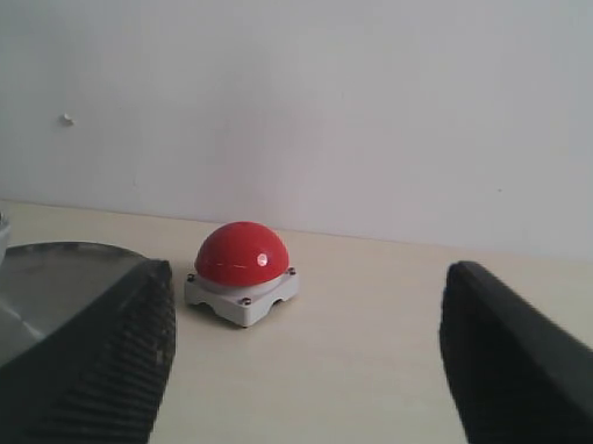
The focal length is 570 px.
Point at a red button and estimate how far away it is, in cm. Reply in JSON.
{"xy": [242, 255], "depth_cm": 52.6}
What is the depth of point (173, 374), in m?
0.459
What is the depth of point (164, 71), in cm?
69.9
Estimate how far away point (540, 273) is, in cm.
63.8
